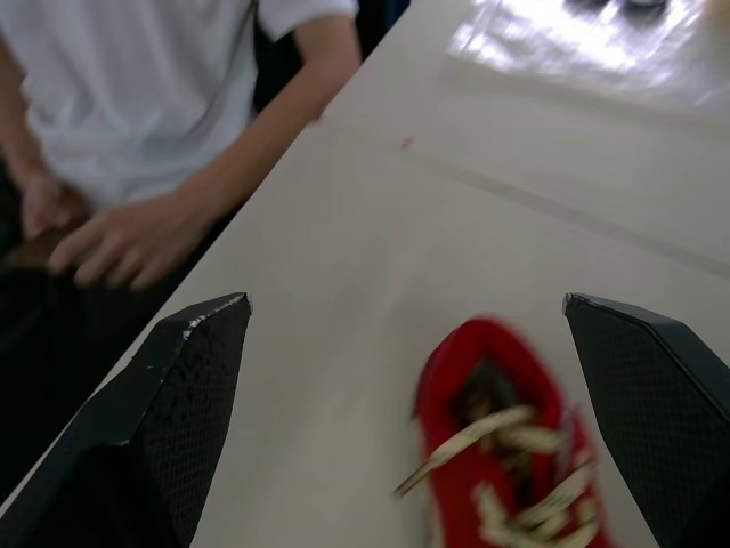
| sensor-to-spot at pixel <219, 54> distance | 48.2 cm |
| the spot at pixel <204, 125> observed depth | 51.2 cm |
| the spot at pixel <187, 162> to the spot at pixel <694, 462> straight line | 54.8 cm |
